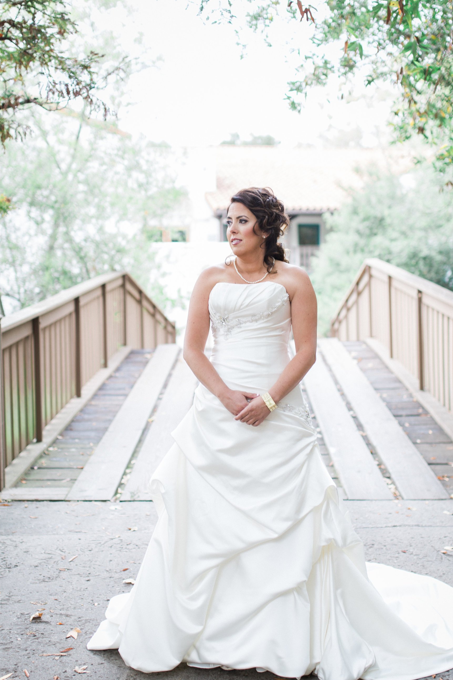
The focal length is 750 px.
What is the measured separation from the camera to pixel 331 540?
2946mm

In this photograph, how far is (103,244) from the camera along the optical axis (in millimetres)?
13738

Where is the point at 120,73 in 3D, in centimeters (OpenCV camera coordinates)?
(-183, -460, 1283)

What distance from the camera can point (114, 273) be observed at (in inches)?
388

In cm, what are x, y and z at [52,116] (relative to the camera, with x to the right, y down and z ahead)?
(-313, -402, 1339)

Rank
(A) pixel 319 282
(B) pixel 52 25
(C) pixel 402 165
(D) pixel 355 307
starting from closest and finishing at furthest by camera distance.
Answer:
(B) pixel 52 25, (D) pixel 355 307, (A) pixel 319 282, (C) pixel 402 165

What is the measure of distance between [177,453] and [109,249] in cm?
1108

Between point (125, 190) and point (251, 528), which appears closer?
point (251, 528)

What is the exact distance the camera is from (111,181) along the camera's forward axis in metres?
14.1

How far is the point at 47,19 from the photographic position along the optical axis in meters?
4.71

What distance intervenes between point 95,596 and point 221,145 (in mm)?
27076

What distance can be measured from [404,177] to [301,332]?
51.7 ft

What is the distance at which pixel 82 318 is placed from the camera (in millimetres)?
8080

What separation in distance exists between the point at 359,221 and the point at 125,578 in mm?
13480

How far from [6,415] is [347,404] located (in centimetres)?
331

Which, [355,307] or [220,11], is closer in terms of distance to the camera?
[220,11]

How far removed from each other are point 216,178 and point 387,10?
68.8ft

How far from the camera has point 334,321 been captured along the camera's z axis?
14.2 m

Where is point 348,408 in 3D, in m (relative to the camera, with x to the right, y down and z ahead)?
(1.19, 0.66, 7.24)

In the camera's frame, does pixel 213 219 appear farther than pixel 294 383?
Yes

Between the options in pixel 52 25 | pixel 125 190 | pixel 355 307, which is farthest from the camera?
pixel 125 190

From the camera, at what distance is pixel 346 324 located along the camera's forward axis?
42.0ft

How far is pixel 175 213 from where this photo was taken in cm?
1581
